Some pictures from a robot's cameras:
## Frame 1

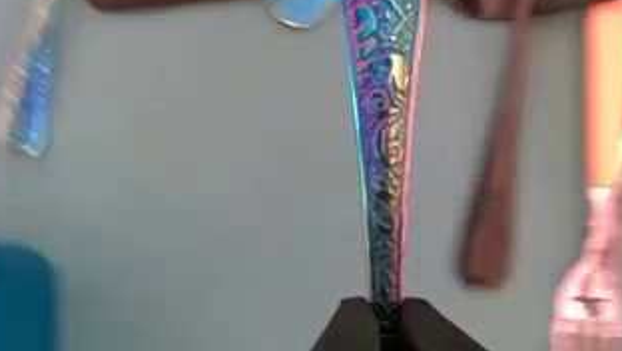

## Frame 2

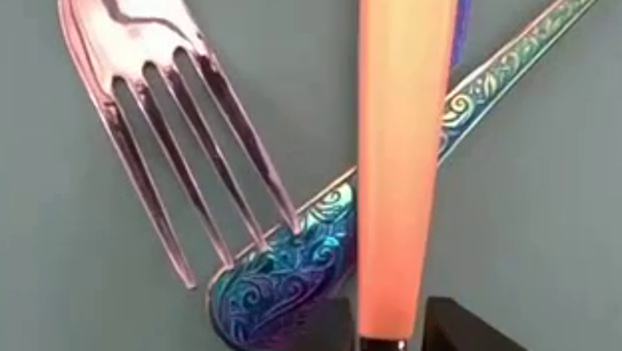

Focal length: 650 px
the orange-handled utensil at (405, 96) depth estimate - 0.122 metres
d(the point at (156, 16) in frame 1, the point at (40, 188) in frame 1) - 0.085 metres
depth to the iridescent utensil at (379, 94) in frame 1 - 0.100 metres
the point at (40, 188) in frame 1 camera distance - 0.268 metres
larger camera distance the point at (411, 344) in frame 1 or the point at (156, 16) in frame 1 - the point at (156, 16) in frame 1
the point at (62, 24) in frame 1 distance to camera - 0.270 metres
